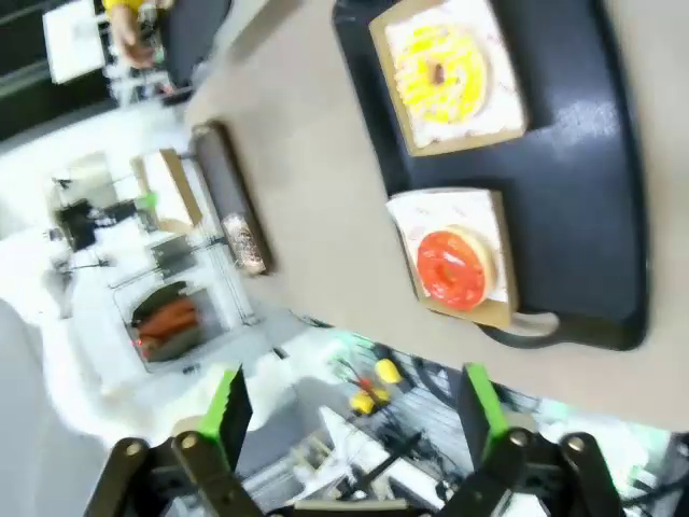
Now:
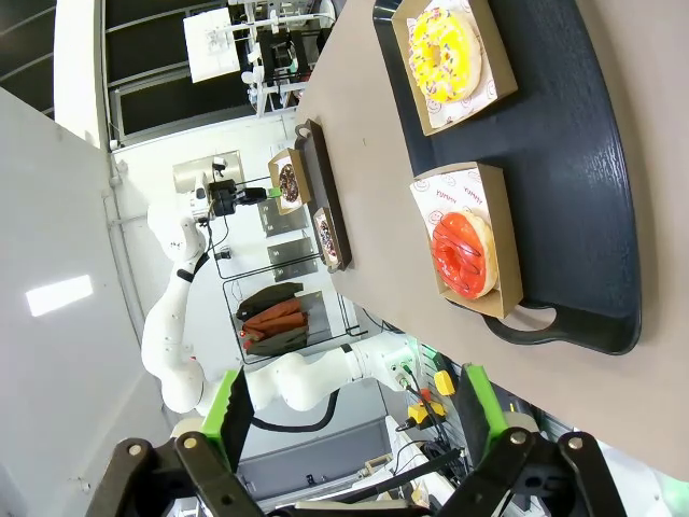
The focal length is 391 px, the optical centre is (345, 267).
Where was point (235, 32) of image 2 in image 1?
[100, 27]
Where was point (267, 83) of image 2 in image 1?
[132, 75]
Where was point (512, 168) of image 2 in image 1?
[513, 193]
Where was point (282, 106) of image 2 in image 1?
[147, 97]
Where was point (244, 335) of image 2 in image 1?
[143, 343]
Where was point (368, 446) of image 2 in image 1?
[285, 429]
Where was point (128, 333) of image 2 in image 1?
[28, 365]
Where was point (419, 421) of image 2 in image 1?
[368, 411]
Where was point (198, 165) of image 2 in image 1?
[68, 172]
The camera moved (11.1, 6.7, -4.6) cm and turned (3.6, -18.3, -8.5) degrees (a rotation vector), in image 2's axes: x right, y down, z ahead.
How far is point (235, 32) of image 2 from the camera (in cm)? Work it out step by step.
Match in image 1: (100, 27)
Lens distortion: too large to triangulate
Depth ≈ 286.4 cm
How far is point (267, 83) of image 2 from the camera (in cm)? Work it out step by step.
Match in image 1: (132, 75)
Lens distortion: too large to triangulate
Depth ≈ 301.6 cm
